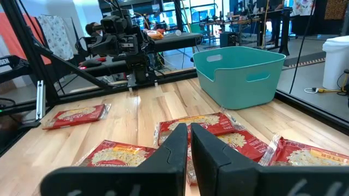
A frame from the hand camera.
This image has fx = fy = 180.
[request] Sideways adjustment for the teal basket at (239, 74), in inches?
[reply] 5.6 inches to the right.
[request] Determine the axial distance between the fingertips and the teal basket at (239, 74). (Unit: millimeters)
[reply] 308 millimeters.
